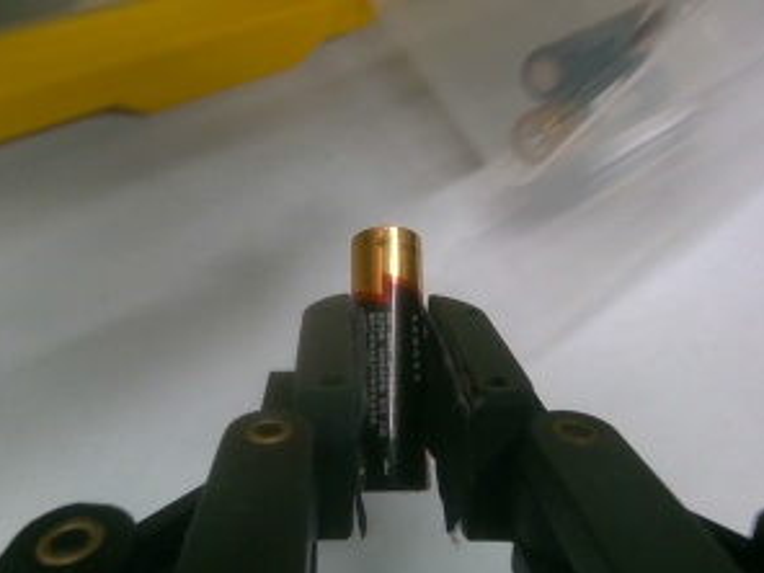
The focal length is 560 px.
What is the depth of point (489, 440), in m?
0.074
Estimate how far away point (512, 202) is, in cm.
17.4
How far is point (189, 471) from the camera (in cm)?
12.7
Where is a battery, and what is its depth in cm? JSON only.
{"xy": [385, 259], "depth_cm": 9.0}
